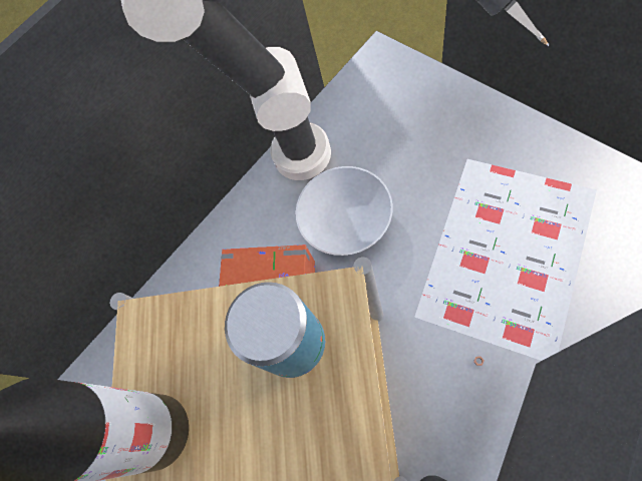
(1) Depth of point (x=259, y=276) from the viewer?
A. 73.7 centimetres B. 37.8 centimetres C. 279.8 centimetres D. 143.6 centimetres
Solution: A
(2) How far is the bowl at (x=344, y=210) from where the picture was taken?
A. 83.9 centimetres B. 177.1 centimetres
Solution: A
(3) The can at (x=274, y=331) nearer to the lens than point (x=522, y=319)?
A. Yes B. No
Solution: A
